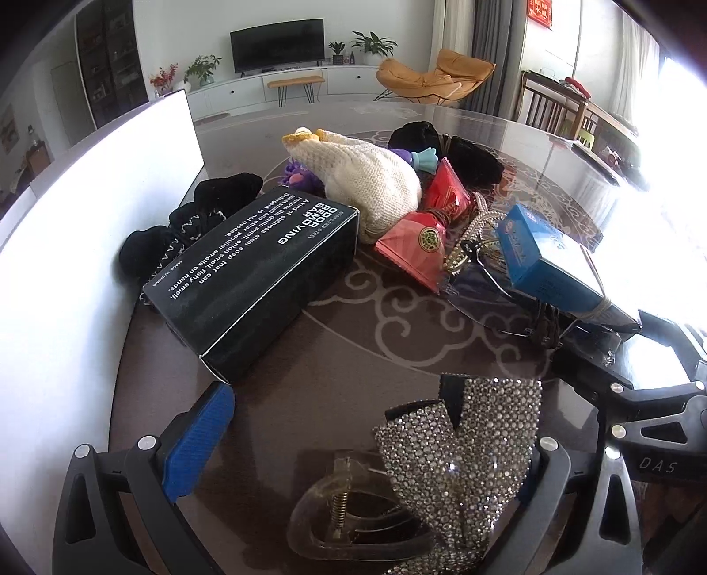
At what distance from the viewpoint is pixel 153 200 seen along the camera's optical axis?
0.528 ft

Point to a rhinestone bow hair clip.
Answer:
(459, 460)

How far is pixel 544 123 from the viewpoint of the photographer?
4.598ft

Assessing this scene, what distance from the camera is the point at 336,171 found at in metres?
0.148

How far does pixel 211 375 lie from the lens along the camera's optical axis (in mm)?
120

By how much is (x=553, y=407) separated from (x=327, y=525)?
0.124 m

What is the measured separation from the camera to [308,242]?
0.398 ft

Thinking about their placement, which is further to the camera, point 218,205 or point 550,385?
point 218,205

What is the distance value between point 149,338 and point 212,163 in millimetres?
226

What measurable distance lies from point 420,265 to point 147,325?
165mm

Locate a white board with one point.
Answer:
[89,212]

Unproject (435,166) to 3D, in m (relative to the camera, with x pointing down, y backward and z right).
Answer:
(-0.112, -0.188, 0.070)

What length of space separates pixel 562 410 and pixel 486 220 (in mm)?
123

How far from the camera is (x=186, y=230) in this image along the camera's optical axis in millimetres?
129

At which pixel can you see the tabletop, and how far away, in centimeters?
(353, 354), 12.7 centimeters

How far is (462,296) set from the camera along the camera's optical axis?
147 millimetres

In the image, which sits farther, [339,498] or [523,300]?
[523,300]

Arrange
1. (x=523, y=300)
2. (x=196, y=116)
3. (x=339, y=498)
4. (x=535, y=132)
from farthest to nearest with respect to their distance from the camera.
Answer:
(x=196, y=116) > (x=535, y=132) > (x=523, y=300) > (x=339, y=498)

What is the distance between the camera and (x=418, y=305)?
5.63 inches

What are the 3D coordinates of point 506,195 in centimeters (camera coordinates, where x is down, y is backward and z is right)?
(-11.0, -21.8, 15.6)
